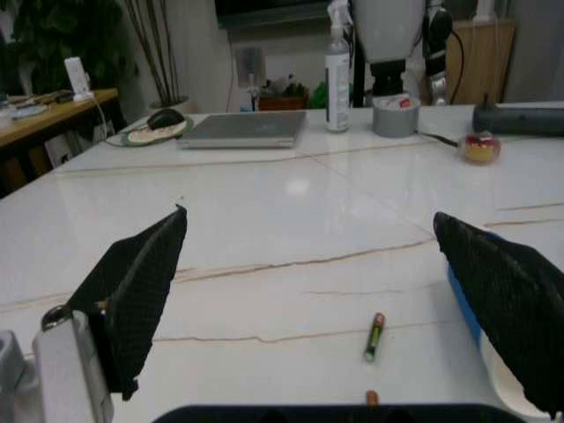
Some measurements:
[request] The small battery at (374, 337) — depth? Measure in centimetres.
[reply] The depth is 27.4 cm.
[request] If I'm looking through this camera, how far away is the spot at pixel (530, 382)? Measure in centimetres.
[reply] It's roughly 7.7 cm from the lens.
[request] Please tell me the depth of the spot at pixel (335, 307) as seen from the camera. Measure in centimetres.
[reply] 31.8 cm.
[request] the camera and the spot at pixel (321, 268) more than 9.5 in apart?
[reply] Yes
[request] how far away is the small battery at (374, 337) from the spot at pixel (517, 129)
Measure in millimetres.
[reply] It comes to 540 mm.
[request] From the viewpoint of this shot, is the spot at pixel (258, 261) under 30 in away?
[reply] Yes
